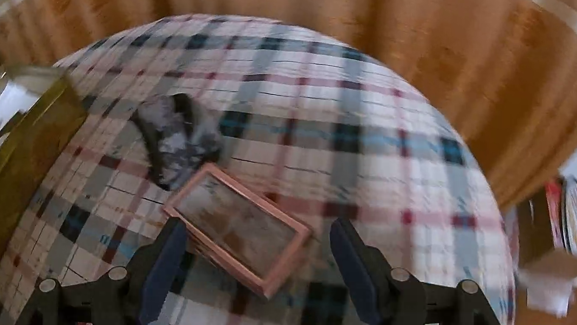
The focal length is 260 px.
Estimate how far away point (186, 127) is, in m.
0.14
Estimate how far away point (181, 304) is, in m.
0.11
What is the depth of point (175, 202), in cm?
13.3
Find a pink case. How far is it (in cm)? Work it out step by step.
Position in the image: (241, 234)
Endpoints: (213, 262), (259, 195)
Apparent span = sqrt((259 - 213)^2 + (262 - 195)^2) = 81 px
Physical span ≈ 4.1 cm
Distance from the camera = focal length * physical span / apparent span = 260 * 4.1 / 81 = 13.2 cm
